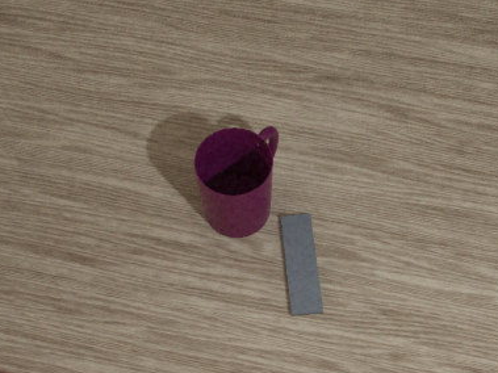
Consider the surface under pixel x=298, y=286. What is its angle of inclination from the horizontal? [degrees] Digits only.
0
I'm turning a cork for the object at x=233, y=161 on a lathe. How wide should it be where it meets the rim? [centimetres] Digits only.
7
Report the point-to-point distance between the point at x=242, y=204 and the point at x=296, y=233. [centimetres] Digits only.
9
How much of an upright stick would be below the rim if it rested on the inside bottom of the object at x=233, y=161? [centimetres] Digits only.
9
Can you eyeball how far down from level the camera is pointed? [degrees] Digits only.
62
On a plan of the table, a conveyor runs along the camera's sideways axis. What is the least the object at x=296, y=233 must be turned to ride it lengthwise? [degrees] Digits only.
85
